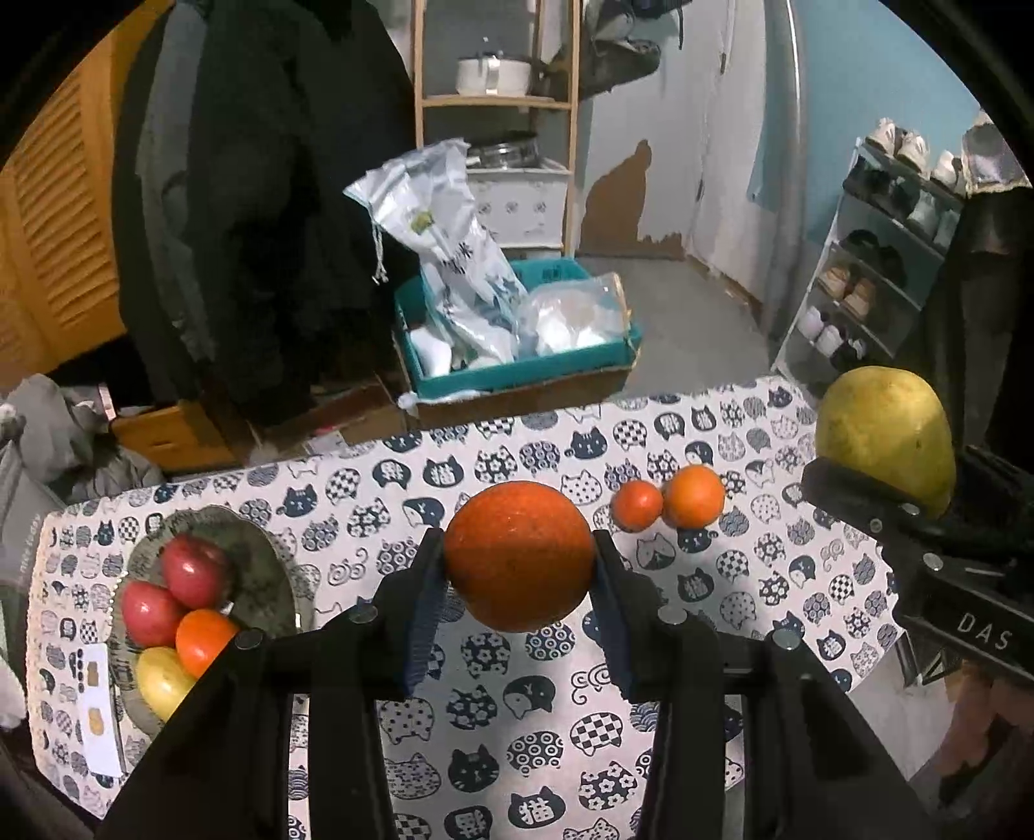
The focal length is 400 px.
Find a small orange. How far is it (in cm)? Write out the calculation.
Position in the image: (637, 503)
Opposite edges: (618, 525), (654, 485)
Apparent size = sqrt((654 - 618)^2 + (525 - 485)^2) = 54 px
Actual size: about 4.9 cm
Depth = focal length * actual size / apparent size = 400 * 4.9 / 54 = 36.3 cm
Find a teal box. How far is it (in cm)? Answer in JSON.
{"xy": [533, 273], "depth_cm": 71.8}
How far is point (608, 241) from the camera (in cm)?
160.5
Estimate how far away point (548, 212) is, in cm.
67.7
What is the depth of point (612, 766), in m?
0.207
